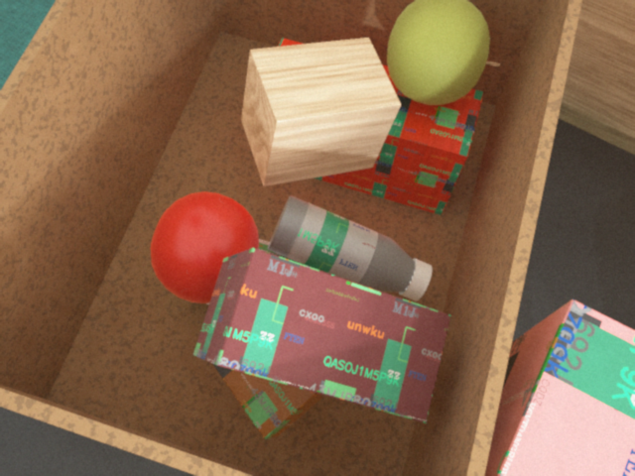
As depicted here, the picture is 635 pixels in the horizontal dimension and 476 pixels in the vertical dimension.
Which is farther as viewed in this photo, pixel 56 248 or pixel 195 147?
pixel 195 147

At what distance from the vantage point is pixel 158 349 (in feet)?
1.67

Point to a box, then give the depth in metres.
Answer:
(322, 334), 0.328 metres

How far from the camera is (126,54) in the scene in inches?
17.96

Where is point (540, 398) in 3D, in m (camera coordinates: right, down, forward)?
(0.107, 0.077, 0.298)

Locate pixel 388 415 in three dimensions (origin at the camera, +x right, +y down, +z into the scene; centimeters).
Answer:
(5.6, 14.1, 49.2)

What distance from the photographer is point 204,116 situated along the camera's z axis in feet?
1.95

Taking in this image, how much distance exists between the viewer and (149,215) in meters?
0.56

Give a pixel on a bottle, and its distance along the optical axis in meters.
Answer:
(347, 250), 0.447 meters

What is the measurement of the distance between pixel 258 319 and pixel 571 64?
1.407 feet

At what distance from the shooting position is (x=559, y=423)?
29.3 centimetres

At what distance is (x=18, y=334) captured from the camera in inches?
16.71

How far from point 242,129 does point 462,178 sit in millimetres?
212

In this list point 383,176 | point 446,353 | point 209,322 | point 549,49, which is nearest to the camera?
point 209,322

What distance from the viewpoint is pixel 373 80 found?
406mm

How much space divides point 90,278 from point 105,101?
0.15 m

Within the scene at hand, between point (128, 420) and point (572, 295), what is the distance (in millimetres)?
384

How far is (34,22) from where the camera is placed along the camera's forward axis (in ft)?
5.93

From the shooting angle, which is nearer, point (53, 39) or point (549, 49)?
point (53, 39)
